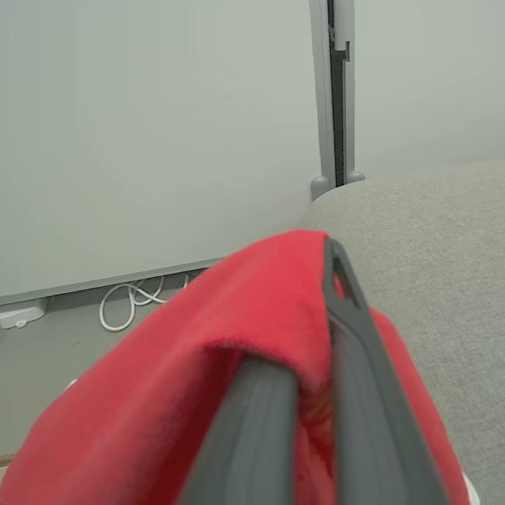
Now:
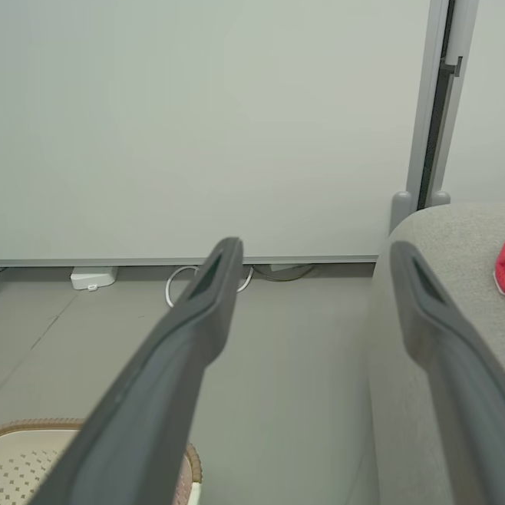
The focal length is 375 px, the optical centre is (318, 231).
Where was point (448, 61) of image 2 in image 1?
[337, 46]
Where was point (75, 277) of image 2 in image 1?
[1, 316]
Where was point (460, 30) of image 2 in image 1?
[342, 16]
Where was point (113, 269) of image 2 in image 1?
[41, 301]
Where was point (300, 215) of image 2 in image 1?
[223, 215]
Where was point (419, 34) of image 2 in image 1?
[304, 24]
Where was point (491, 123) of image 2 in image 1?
[389, 101]
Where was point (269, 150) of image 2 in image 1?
[178, 155]
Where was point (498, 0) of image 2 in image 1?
out of view
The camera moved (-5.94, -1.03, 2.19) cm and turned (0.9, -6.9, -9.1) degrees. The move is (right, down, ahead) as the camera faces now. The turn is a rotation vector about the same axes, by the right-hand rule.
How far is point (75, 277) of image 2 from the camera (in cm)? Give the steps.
Match in image 1: (1, 316)
Lens distortion: too large to triangulate
Depth ≈ 84.9 cm
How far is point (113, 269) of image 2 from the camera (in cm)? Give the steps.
Match in image 1: (41, 301)
Lens distortion: too large to triangulate
Depth ≈ 88.2 cm
